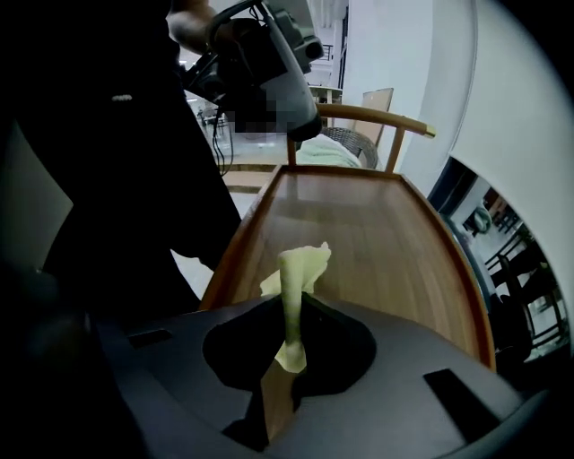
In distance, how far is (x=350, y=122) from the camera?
1.225 metres

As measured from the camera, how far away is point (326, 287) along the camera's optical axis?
0.399 ft

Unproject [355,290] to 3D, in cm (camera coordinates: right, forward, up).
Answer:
(6.1, 11.6, -6.1)

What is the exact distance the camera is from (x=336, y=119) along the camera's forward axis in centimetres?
128.7

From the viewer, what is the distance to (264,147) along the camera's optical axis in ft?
5.894

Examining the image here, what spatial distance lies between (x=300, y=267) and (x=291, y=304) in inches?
1.16

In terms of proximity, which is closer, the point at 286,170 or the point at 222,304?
the point at 222,304

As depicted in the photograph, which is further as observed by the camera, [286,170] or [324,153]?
[324,153]

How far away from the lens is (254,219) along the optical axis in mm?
179

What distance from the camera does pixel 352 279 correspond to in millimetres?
125

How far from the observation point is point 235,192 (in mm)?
1359

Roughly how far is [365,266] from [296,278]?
3.17 inches

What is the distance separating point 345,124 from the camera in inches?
50.19

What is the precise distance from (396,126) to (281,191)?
0.272 m

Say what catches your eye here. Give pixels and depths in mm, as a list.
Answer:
- cloth [300,268]: 108 mm
- shelf [381,238]: 157 mm

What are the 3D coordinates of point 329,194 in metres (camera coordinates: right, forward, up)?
(0.065, 0.226, 0.058)

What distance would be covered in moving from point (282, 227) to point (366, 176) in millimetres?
230

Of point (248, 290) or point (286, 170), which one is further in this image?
point (286, 170)
